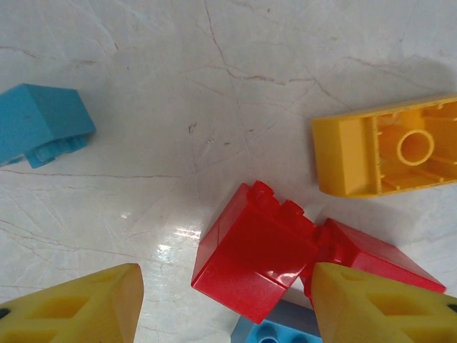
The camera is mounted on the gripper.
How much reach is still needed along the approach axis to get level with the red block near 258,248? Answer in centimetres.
Moving straight along its axis, the tool tip reaches the level of the red block near 258,248 after 0.9 centimetres.
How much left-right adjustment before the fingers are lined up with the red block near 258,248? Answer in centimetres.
The left-right offset of the red block near 258,248 with respect to the end effector is 1.1 centimetres to the right.
